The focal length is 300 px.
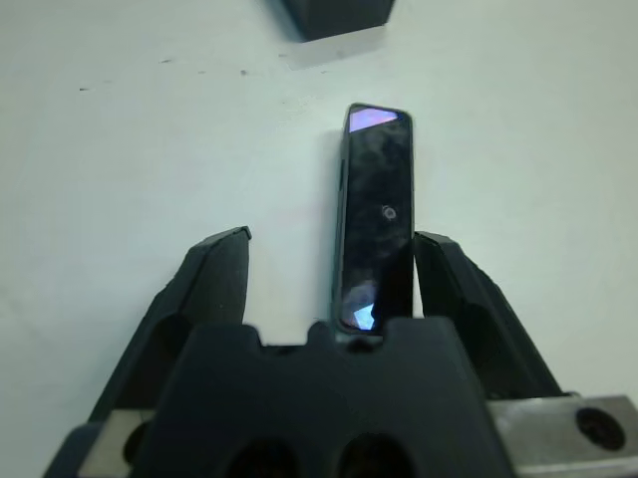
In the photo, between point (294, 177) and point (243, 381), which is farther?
point (294, 177)

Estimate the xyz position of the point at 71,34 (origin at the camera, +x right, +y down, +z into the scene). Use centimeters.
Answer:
(-13.6, -11.7, 14.9)

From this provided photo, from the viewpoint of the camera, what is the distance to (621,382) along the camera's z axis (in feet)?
0.47

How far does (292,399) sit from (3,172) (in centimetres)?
17.4

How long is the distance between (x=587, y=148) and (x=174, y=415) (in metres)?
0.24

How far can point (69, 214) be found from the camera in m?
0.13

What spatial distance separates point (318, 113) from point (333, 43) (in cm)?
4.9

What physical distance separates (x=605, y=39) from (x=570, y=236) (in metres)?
0.18

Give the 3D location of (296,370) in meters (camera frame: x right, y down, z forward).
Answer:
(-0.006, 0.020, 0.052)

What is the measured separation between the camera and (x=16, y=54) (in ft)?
0.46

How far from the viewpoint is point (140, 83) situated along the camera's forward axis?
0.15 meters

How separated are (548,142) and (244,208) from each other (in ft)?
0.59

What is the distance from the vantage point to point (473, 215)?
15.8 centimetres

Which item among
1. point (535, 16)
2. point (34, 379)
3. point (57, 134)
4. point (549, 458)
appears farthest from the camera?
point (535, 16)

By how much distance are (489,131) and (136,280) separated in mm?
200

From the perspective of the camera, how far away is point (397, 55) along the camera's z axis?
0.576 ft

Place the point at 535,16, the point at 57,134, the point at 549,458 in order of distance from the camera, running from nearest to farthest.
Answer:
the point at 549,458 < the point at 57,134 < the point at 535,16

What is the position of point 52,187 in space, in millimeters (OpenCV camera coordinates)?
(-125, -31, 131)

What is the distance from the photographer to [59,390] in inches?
4.44

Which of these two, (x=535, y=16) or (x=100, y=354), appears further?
(x=535, y=16)

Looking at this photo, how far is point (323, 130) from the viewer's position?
6.17 inches

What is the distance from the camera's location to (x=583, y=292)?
154 mm

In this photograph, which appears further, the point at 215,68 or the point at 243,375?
the point at 215,68
